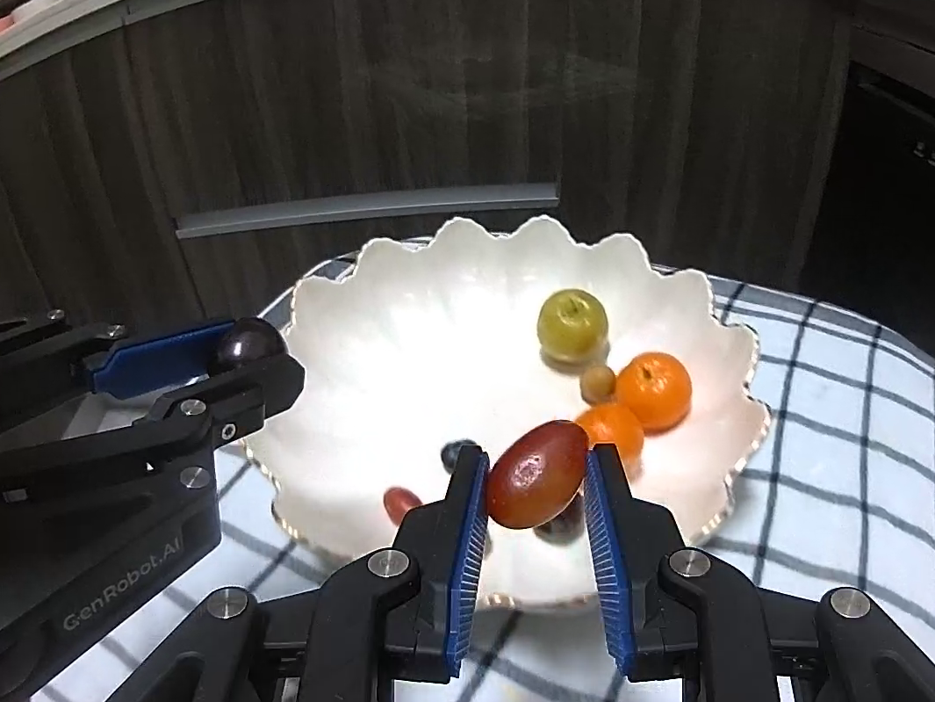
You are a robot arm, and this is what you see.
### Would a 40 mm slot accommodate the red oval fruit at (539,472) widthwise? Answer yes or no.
Yes

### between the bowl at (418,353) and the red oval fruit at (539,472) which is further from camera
The bowl

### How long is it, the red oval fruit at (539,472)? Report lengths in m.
0.029 m

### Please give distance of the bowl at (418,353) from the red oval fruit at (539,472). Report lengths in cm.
26.5 cm

